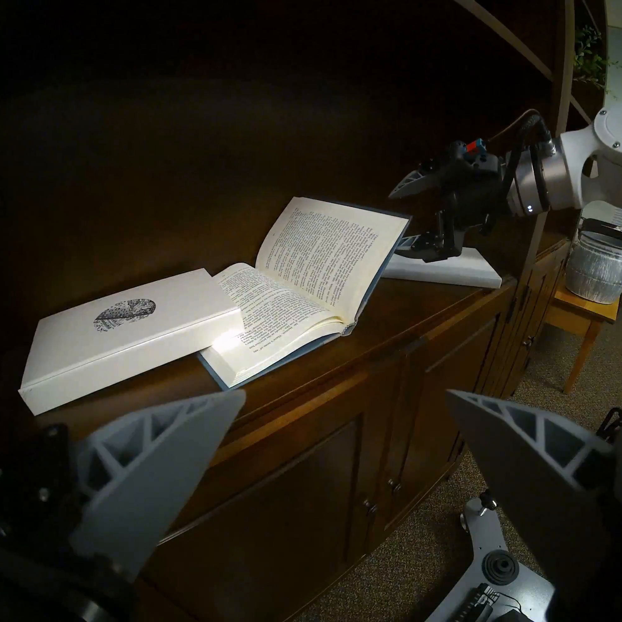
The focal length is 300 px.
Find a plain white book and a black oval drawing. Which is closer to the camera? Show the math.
Plain white book: pixel (89, 346), depth ≈ 27.8 cm
Black oval drawing: pixel (134, 309), depth ≈ 34.1 cm
Depths: 27.8 < 34.1
Answer: plain white book
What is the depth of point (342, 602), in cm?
67.4
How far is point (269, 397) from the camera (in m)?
0.292
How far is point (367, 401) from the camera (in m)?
0.370
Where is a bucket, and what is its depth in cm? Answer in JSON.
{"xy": [599, 264], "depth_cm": 116.9}
